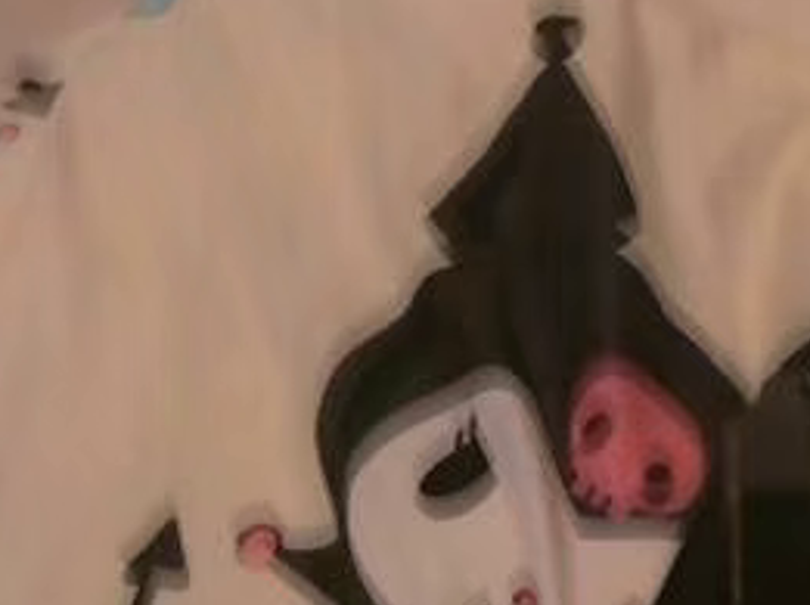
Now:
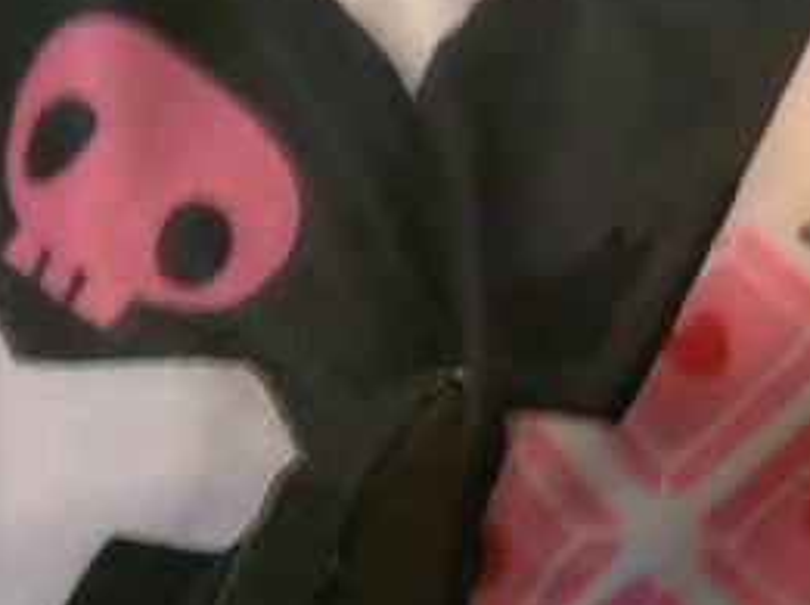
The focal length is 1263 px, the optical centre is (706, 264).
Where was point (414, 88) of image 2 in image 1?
[752, 403]
